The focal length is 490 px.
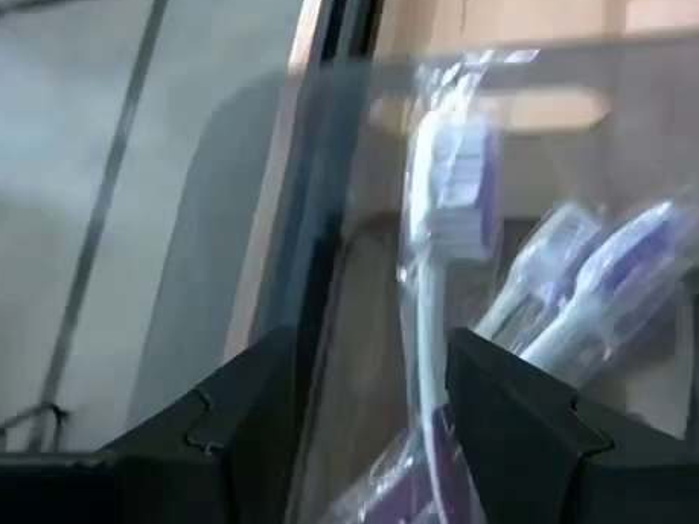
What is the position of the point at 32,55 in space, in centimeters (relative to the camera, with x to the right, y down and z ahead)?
(-135.2, -88.0, 205.8)

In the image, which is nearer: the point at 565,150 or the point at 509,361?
the point at 509,361

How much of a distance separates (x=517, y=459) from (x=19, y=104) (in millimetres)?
2491

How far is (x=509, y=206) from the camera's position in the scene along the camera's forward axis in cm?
17.6

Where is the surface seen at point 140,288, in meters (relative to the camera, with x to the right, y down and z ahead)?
(-0.624, 0.080, 1.454)

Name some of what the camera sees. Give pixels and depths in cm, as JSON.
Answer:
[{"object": "purple wrapped toothbrush", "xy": [433, 279], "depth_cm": 11.3}]

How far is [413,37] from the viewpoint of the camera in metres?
0.213

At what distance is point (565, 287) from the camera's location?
0.135m

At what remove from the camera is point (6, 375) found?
161.8 cm

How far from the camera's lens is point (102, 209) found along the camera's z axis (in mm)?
1619

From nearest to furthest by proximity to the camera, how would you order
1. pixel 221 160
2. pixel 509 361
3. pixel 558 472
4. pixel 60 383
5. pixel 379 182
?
pixel 558 472 < pixel 509 361 < pixel 221 160 < pixel 379 182 < pixel 60 383

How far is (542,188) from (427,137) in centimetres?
8.1

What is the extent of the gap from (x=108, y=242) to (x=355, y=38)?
5.133 ft

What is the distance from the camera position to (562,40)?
0.607ft

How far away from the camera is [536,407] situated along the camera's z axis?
0.226ft

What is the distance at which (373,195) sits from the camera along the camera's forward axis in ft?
0.653

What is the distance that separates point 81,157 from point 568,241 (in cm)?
193.9

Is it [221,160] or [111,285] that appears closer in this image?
[221,160]
